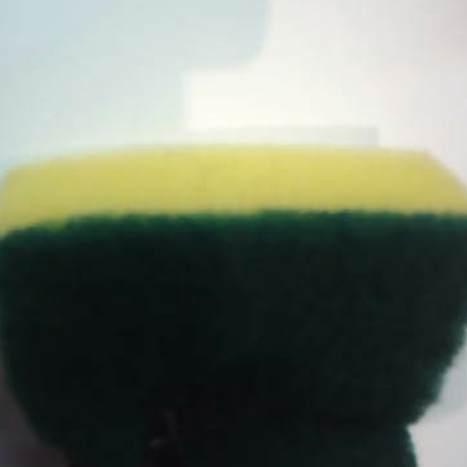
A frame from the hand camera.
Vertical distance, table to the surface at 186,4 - 0.00 m
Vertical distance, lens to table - 0.09 m
